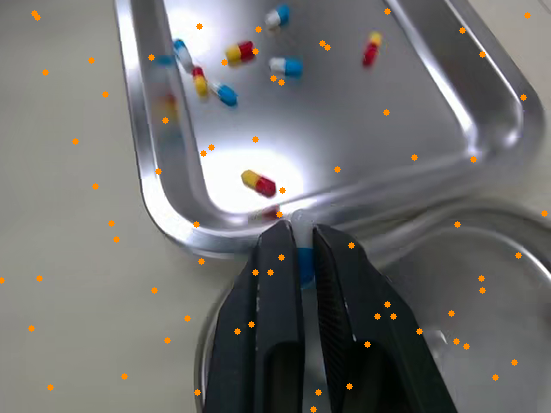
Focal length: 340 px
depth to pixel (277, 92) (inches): 8.5
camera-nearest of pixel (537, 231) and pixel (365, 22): pixel (537, 231)
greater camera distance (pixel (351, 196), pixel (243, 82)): pixel (243, 82)
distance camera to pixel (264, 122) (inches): 8.2
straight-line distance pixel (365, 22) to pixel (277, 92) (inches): 3.4
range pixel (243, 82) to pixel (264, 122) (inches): 1.4
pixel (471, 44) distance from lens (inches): 7.8
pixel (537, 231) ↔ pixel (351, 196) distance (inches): 3.6
